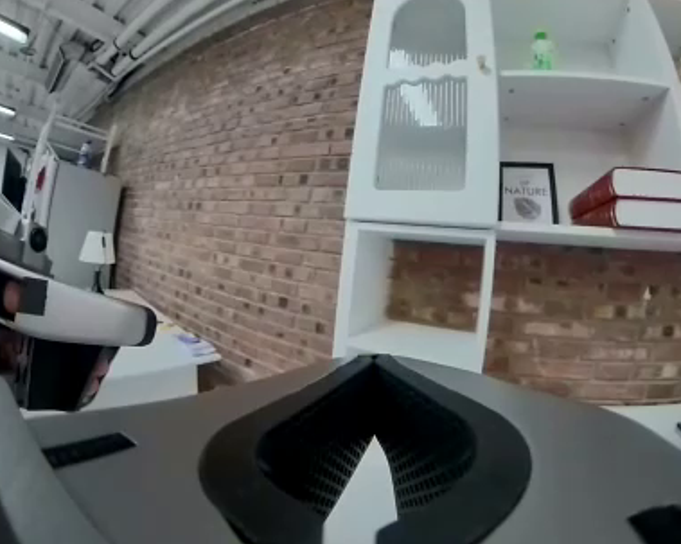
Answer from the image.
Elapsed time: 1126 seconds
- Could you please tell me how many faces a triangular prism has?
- Five faces
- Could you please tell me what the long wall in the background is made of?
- Reddish-brown brick
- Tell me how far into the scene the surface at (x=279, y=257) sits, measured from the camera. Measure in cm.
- 104.4 cm
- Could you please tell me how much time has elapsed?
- 1126 seconds
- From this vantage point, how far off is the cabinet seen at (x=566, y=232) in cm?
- 36.9 cm
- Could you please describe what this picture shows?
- A wide-angle view past a dark gripper shows a brick-walled room with a white shelving unit holding a green bottle, a framed picture and two red books, along with a lamp and part of a robot on the left.
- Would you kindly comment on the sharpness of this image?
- The image is a little soft and blurry, with fine details hard to make out.
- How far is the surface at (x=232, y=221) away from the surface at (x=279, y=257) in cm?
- 32.1 cm
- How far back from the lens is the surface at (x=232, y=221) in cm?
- 117.3 cm
